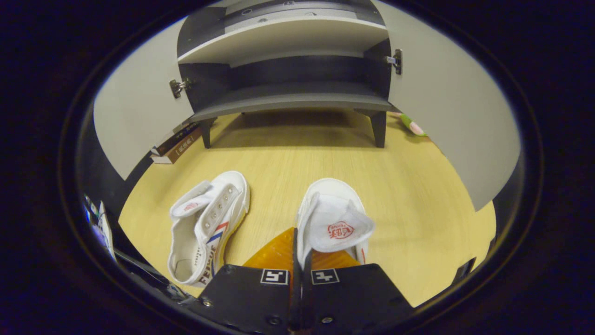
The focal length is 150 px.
### Camera-to-open shoe cabinet near (288,100) range? Tell me briefly.
Close to 29.1 cm.

### Which is closer: point (208,259), point (297,140)? Tell me briefly.
It looks like point (208,259) is nearer.

### How far away from the viewer does point (407,106) sit? Tell me briefly.
It's 18.7 cm away.

### What distance is point (257,123) from the camera at? Tell me briefly.
Around 51.5 cm.

